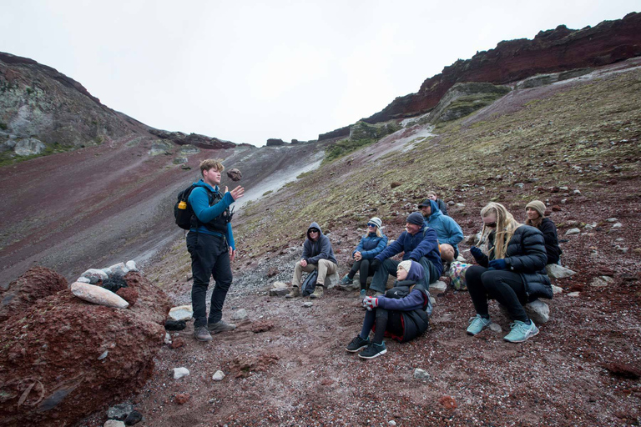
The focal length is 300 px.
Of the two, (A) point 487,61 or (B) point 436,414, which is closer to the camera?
(B) point 436,414

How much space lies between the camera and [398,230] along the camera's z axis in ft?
31.1

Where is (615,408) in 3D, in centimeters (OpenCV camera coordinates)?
(256, 169, 257)

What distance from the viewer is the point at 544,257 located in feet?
13.0

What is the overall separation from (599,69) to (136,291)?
143 feet

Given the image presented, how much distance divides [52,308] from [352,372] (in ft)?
12.0

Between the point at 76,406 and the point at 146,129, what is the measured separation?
76.3 meters

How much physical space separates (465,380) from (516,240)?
213 cm

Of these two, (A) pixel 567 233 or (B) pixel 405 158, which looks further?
(B) pixel 405 158

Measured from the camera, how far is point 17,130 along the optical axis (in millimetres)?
40594

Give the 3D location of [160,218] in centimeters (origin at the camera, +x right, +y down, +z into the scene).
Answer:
(-1493, 51, 2767)

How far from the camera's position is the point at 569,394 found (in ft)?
9.20

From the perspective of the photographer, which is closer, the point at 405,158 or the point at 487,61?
the point at 405,158

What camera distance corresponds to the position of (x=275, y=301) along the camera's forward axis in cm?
698

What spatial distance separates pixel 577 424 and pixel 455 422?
950 mm

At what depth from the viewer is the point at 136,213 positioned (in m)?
29.0

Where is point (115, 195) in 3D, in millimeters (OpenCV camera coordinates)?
(-24358, -2133, 35219)

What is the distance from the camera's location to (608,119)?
1334 centimetres

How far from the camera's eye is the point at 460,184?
12.4m

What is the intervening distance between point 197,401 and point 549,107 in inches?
1036

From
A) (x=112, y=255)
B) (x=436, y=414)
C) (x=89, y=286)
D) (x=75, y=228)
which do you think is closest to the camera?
(x=436, y=414)

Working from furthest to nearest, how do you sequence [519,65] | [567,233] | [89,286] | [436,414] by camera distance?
[519,65]
[567,233]
[89,286]
[436,414]

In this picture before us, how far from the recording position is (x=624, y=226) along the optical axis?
241 inches
